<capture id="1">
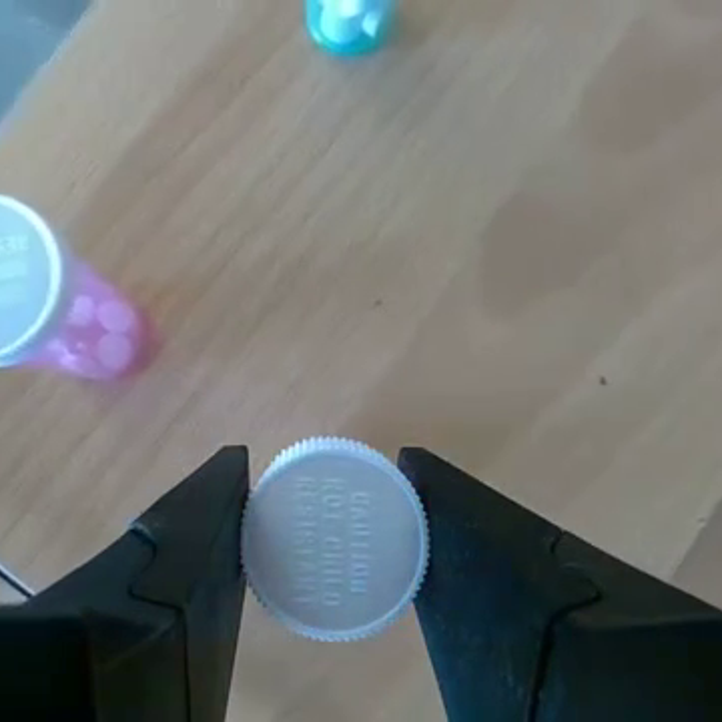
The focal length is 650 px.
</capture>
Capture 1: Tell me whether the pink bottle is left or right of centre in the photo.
left

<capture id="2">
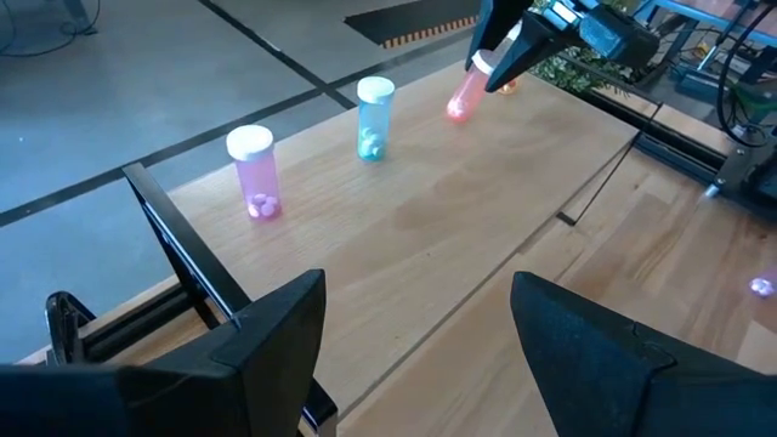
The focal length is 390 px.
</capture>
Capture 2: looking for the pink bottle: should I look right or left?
left

